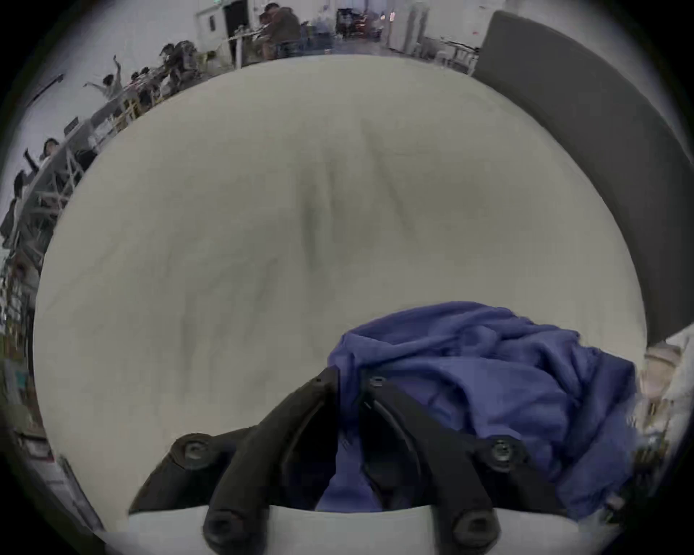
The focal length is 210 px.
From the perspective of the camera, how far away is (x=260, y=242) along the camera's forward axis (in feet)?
0.49

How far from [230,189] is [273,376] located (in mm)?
175

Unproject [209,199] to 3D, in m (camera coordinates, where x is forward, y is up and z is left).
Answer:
(0.166, 0.078, 0.138)

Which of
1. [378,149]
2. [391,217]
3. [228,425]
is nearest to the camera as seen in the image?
[228,425]

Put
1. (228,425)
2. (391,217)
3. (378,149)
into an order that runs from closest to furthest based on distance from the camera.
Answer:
(228,425)
(391,217)
(378,149)

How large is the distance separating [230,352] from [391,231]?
150 mm

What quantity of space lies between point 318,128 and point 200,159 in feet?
0.52

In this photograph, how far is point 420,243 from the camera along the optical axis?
15.6 centimetres

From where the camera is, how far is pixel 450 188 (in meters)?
0.18

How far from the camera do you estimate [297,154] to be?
0.629 ft

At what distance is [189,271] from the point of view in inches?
5.46

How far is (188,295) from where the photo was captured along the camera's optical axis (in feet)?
0.43

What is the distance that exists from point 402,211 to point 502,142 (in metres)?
0.32

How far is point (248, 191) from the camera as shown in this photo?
0.17 metres

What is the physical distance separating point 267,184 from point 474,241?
19.9 cm

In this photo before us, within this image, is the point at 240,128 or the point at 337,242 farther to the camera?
the point at 240,128

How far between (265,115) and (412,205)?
10.49 inches

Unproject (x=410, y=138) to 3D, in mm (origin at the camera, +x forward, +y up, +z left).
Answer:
(215, 176, -79)

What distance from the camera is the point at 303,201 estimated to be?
0.546ft

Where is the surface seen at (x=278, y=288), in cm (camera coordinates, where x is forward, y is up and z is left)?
(13.8, -0.7, 4.8)

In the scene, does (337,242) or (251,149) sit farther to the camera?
(251,149)

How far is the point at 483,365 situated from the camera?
7.5 centimetres

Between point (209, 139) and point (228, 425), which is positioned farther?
point (209, 139)
